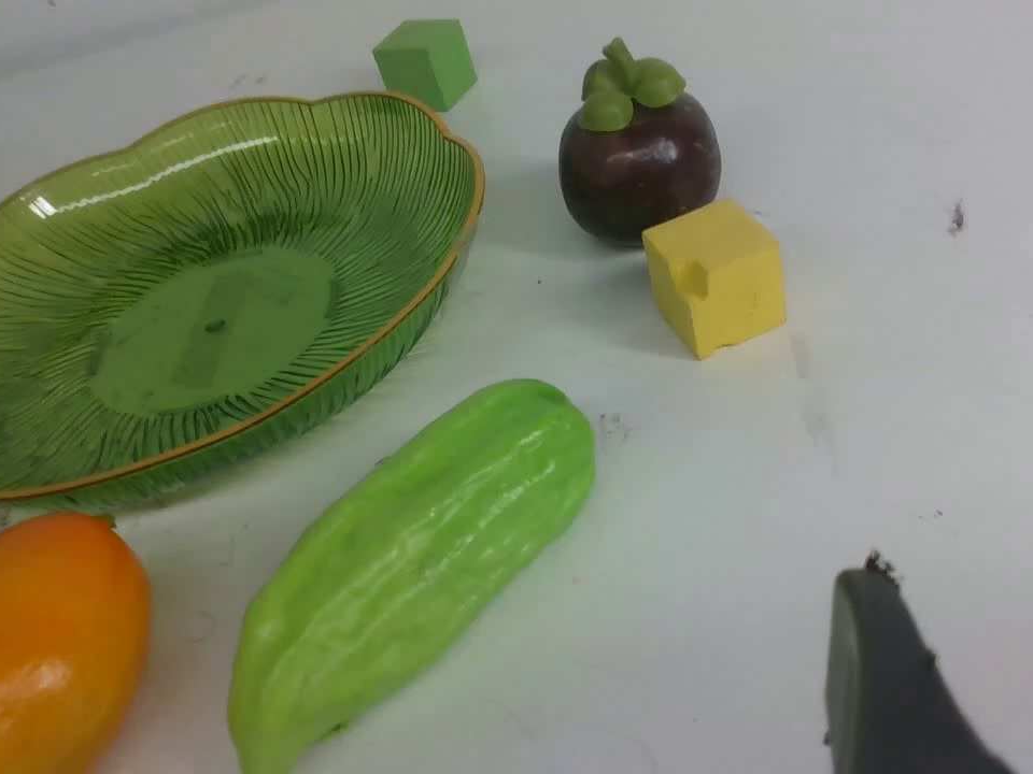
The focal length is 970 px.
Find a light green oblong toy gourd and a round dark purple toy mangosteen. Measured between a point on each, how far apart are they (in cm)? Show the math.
Light green oblong toy gourd: pixel (422, 547), depth ≈ 24.4 cm
Round dark purple toy mangosteen: pixel (638, 173), depth ≈ 35.7 cm
Difference across the image ≈ 13.4 cm
Depth difference = 35.7 - 24.4 = 11.3 cm
Straight-line distance = √(difference across the image² + depth difference²) = √(13.4² + 11.3²) = 17.5 cm
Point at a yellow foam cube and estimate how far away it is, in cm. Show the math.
Pixel: (718, 278)
Edges: (692, 212), (744, 341)
Apparent size = √((744 - 692)² + (341 - 212)²) = 139 px
Real size ≈ 4.8 cm
Depth = focal length · real size / apparent size = 970 · 4.8 / 139 = 33.5 cm
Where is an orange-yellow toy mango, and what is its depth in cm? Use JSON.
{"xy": [14, 644], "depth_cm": 23.3}
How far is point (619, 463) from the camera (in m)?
0.307
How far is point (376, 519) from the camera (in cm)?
24.7
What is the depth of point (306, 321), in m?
0.395
